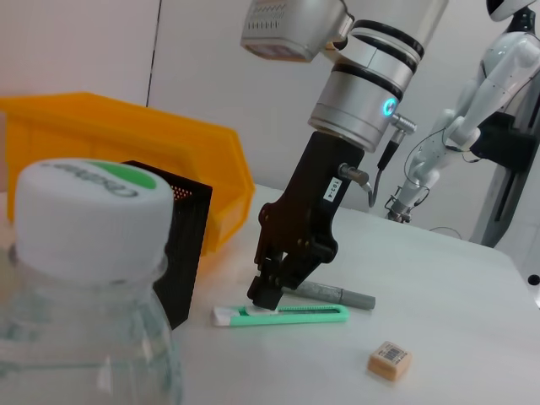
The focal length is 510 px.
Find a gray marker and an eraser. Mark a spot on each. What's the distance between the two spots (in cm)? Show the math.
Gray marker: pixel (333, 294), depth ≈ 47.4 cm
Eraser: pixel (390, 360), depth ≈ 37.9 cm
Offset across the image ≈ 4.3 cm
Depth offset = 47.4 - 37.9 = 9.5 cm
Distance = √(offset across the image² + depth offset²) = √(4.3² + 9.5²) = 10.4 cm
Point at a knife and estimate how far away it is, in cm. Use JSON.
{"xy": [294, 313], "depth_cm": 42.8}
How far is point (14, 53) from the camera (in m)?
0.529
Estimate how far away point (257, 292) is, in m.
0.406
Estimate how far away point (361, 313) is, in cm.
46.9
